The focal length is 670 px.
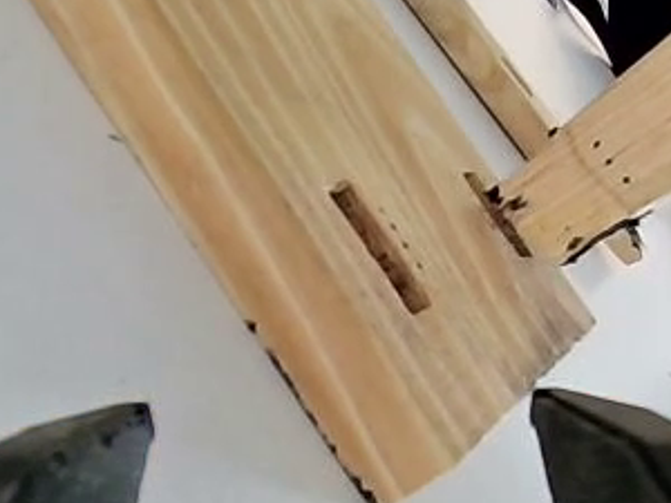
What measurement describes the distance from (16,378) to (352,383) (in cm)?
7.7

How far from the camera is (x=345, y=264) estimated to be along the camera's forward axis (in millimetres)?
175

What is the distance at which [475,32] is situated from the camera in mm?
414

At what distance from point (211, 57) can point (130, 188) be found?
0.155 feet

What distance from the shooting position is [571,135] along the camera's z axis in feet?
0.929

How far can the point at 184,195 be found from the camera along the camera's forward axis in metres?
0.172

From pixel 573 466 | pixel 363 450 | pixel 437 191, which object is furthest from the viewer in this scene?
pixel 437 191

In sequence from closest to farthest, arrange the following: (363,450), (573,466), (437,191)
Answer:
1. (573,466)
2. (363,450)
3. (437,191)

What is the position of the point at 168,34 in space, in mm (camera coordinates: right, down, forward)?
(-43, -54, 186)

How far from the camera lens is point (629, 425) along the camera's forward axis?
0.076 m

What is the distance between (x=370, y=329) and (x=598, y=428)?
0.090 metres

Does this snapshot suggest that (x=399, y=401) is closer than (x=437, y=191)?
Yes

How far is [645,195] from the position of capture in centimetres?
27.5

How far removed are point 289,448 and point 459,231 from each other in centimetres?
11.7

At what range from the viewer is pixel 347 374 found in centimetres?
16.1

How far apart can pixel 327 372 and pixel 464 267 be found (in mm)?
78

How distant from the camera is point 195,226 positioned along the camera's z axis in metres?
0.171

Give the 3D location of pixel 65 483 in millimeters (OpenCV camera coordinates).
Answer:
(-29, 25, 68)

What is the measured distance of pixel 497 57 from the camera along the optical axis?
414 mm

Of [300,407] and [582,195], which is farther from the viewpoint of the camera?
[582,195]

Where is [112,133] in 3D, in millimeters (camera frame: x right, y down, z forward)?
(-56, -29, 176)

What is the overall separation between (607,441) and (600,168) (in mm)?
223
